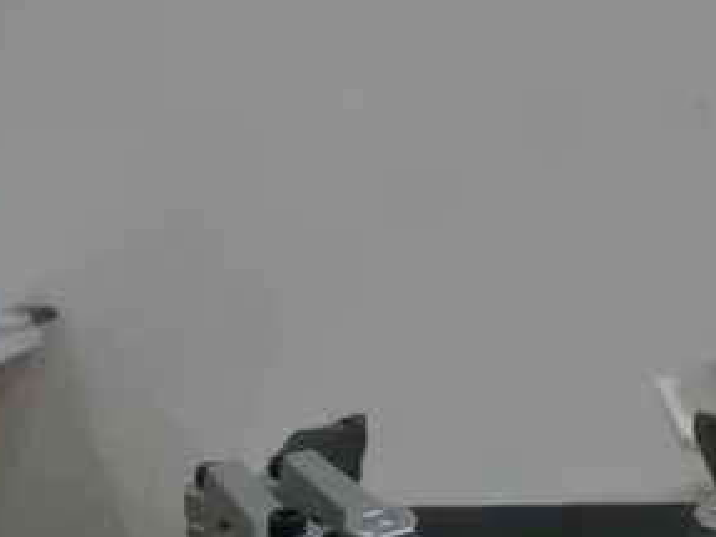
**Which is further into the scene, the spot at column 180, row 359 or the spot at column 607, row 147? Format: JSON**
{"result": "spot at column 180, row 359"}

**From where this photo was taken, how far away is the spot at column 622, row 394, in cm? Format: JSON**
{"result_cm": 64.3}

**How far is the spot at column 60, row 125 from me, looking through this camera, in cm? Format: JSON**
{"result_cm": 68.5}

**How much distance separates the camera from the spot at column 423, row 205, in cm? Format: JSON**
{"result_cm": 64.4}

**Looking at this photo, what's the depth of the spot at column 597, row 65, in cm? Format: JSON**
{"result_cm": 59.9}

